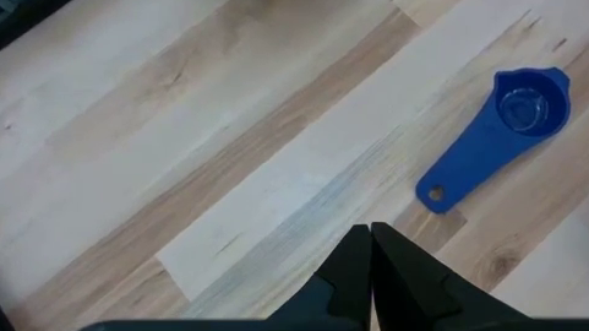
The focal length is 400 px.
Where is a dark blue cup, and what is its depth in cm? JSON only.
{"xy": [494, 136], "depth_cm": 27.7}
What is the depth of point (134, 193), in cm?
29.8
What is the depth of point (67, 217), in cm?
29.6
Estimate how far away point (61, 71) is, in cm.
32.5
